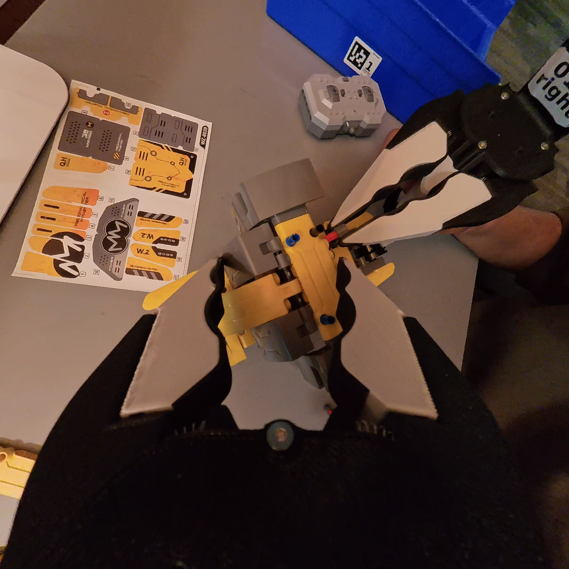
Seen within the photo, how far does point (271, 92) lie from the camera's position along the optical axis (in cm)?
28.9

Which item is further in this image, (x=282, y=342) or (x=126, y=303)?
(x=126, y=303)

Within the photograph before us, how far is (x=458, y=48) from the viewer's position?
24.7 centimetres

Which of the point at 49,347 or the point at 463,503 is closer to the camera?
the point at 463,503

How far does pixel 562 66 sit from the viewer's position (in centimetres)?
13.8

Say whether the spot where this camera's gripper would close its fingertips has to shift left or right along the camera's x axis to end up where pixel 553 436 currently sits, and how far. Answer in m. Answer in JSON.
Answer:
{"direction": "right", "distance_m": 0.268}

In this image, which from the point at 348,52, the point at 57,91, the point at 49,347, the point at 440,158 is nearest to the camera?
the point at 440,158

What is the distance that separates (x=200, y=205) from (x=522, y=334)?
1.327 ft

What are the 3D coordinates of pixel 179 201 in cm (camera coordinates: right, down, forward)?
(-10.5, -8.4, 24.0)

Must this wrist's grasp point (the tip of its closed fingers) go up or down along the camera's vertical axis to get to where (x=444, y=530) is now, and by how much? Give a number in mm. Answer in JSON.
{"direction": "down", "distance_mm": 56}

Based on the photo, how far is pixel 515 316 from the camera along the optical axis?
1.004 ft

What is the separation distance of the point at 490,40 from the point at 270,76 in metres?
0.332

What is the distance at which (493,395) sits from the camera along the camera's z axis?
11.26 inches

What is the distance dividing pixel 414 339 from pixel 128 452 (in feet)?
0.281

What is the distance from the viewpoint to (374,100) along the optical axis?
0.287 m

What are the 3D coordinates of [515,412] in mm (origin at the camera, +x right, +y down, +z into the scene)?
(258, 144, 267)

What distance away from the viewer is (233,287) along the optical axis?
157mm

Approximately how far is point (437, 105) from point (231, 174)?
7.46 inches

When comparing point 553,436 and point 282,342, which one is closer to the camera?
point 282,342

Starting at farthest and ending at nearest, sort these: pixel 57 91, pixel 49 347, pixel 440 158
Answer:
1. pixel 57 91
2. pixel 49 347
3. pixel 440 158

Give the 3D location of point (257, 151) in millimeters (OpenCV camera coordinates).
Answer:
(-31, -152, 273)

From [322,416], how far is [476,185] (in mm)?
240

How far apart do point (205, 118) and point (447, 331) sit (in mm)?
390

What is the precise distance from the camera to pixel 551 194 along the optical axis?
1.699 metres

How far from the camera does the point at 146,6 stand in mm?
259

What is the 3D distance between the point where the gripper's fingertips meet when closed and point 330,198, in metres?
0.176

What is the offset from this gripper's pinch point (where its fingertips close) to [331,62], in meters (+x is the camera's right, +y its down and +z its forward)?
(0.062, -0.279, 0.164)
